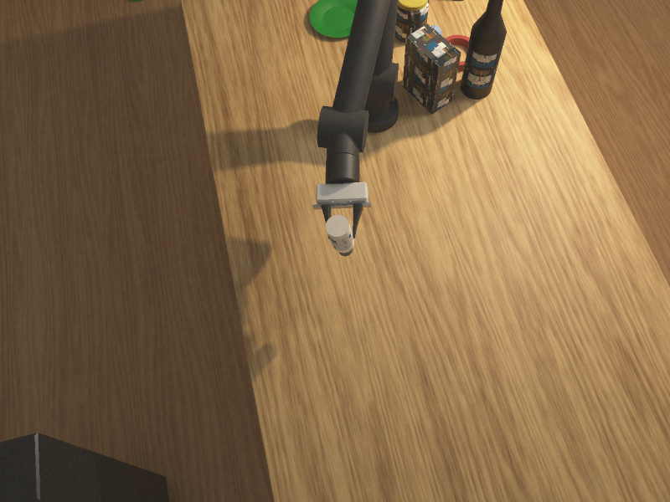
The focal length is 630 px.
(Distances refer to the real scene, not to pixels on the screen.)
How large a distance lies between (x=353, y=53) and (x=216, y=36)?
1.917 feet

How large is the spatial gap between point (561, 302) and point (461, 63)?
0.640 meters

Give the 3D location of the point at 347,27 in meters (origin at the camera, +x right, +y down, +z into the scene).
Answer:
(0.032, -0.584, 1.646)

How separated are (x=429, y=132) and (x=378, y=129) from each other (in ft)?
0.402

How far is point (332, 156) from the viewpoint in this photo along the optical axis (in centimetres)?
121.3

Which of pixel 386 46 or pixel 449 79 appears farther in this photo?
pixel 449 79

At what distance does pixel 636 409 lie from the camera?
1205 millimetres

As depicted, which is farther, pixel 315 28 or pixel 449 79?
pixel 315 28

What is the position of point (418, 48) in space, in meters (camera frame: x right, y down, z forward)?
(0.184, -0.449, 1.394)

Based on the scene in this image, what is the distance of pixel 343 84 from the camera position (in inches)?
48.51

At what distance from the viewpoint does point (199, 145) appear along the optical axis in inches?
89.69

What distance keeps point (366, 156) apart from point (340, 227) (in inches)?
15.75

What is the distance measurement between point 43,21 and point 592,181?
2.253m

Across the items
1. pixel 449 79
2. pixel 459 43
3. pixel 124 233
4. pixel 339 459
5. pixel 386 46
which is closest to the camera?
pixel 339 459

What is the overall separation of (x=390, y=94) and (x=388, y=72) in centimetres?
4.9

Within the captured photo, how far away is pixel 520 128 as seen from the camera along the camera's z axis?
1.490 m

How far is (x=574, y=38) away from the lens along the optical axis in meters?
2.404

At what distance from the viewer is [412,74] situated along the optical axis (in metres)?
1.484

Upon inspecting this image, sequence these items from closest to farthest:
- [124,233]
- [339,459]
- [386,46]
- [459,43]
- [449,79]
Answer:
1. [339,459]
2. [386,46]
3. [449,79]
4. [459,43]
5. [124,233]

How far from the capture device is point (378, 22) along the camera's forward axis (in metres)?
1.224

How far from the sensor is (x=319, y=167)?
147.1 centimetres

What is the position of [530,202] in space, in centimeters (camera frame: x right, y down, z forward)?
(43.5, -10.7, 140.5)
